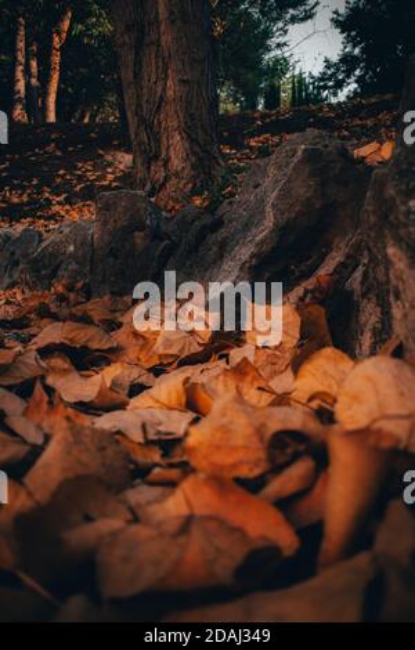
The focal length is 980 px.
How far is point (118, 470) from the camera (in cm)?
189.3
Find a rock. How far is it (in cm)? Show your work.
Location: (281, 216)
Endpoints: (180, 280), (356, 163)
Size in pixels = √((356 − 180)² + (280 − 163)²) = 211 px
Real size ≈ 63.7 cm
Depth = focal length × real size ÷ size in pixels = 980 × 63.7 ÷ 211 = 295.9 cm
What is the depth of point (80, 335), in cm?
271.9
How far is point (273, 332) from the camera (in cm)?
249.8
